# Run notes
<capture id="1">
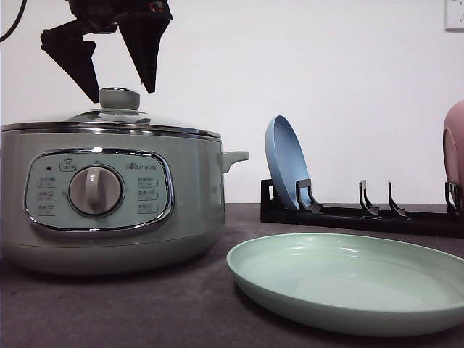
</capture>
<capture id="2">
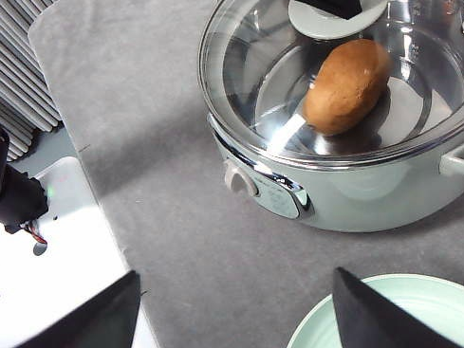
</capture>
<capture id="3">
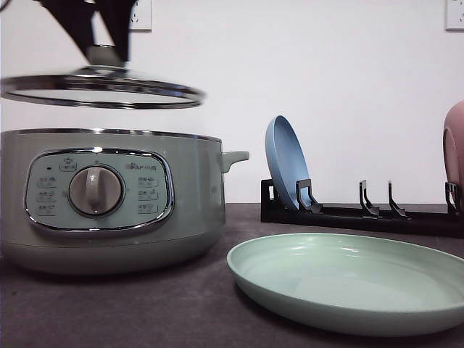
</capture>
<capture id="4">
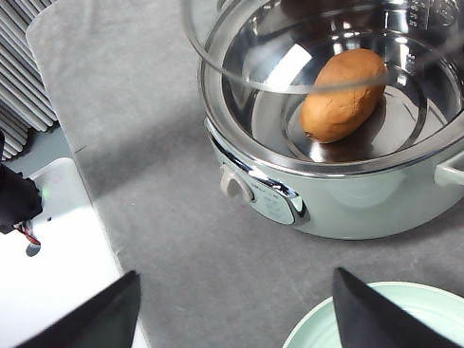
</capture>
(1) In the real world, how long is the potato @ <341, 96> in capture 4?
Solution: 89 mm.
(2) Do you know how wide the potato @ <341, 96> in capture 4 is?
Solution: 57 mm.
